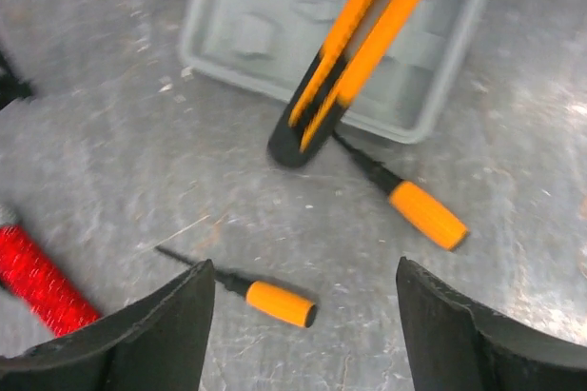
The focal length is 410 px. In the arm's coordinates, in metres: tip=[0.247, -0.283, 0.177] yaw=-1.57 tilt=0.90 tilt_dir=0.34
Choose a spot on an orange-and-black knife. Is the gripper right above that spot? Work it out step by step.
Orange-and-black knife: at (380, 7)
Going straight down, the gripper lands at: (392, 232)
Error right in the image ~ 0.016 m (measured in the arm's xy plane; from this camera angle, the point appears left of the landing spot)
Error up in the image ~ 0.109 m
Image right, in the arm's axes = (cos(yaw), sin(yaw)) = (cos(-1.57), sin(-1.57)) = (0.001, -1.000)
Image up, in the arm's axes = (-sin(yaw), cos(yaw)) = (1.000, 0.001)
Move = error right * image right + error up * image up = 0.016 * (0.001, -1.000) + 0.109 * (1.000, 0.001) = (0.109, -0.016) m
New position = tip + move = (0.247, -0.283) + (0.109, -0.016) = (0.356, -0.299) m
Length of the move = sqrt(0.109**2 + (-0.016)**2) = 0.110 m
Lined up (within 0.02 m)? 0.110 >= 0.02, so no
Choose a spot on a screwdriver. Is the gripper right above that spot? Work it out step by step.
Screwdriver: at (276, 301)
Going straight down, the gripper lands at: (392, 232)
Error right in the image ~ -0.084 m
Error up in the image ~ -0.053 m
Image right, in the arm's axes = (cos(yaw), sin(yaw)) = (cos(-1.57), sin(-1.57)) = (0.001, -1.000)
Image up, in the arm's axes = (-sin(yaw), cos(yaw)) = (1.000, 0.001)
Move = error right * image right + error up * image up = -0.084 * (0.001, -1.000) + (-0.053) * (1.000, 0.001) = (-0.053, 0.084) m
New position = tip + move = (0.247, -0.283) + (-0.053, 0.084) = (0.194, -0.199) m
Length of the move = sqrt((-0.053)**2 + 0.084**2) = 0.099 m
Lined up (within 0.02 m)? 0.099 >= 0.02, so no
